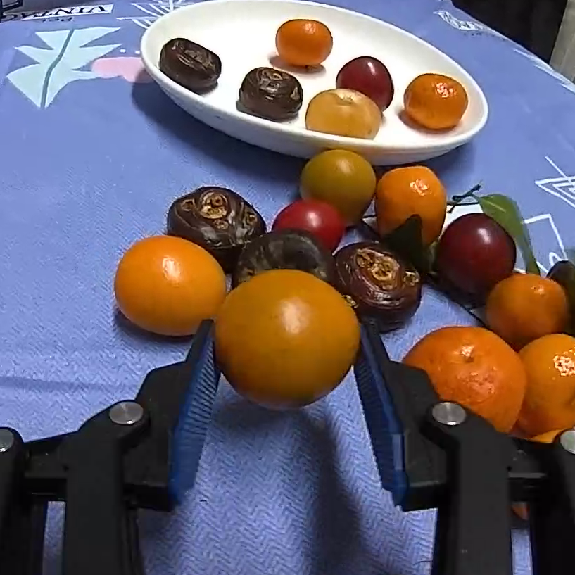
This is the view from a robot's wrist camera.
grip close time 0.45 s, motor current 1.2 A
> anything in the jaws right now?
Yes, a smooth round orange-coloured fruit is between the two jaws.
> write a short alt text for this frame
A robot gripper in front of assorted small fruit and dark round pieces on a blue patterned tablecloth, with a white dish behind.
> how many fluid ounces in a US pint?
16 US fluid ounces
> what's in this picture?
A table with a blue cloth holds orange citrus-like fruit, dark red round fruit and dark brown wrinkled pieces, some on a white oval plate, with a black and blue gripper in the foreground.
> Set the gripper width for the smooth round orange near (286, 338): how wide is it (cm)?
3.7 centimeters
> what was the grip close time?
0.45 s
